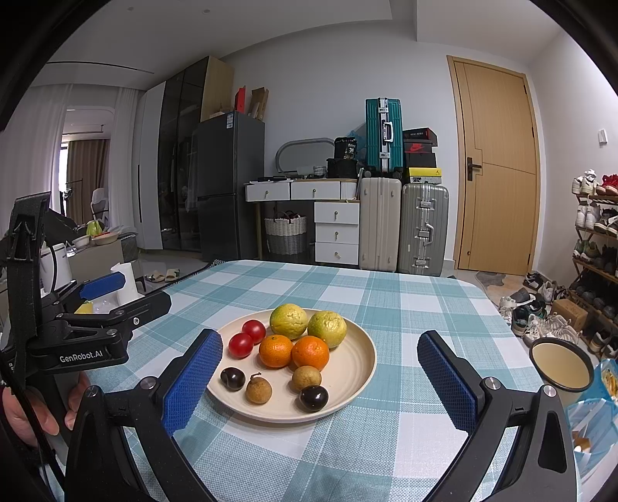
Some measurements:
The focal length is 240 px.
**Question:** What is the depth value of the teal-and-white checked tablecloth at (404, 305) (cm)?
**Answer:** 40.4 centimeters

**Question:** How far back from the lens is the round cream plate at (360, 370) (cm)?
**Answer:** 24.0 centimeters

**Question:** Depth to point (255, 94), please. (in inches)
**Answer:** 78.5 inches

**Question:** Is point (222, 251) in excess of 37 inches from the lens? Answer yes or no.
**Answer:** Yes

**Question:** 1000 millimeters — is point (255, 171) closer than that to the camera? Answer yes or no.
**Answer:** No

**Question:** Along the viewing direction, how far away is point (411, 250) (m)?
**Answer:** 1.604 meters

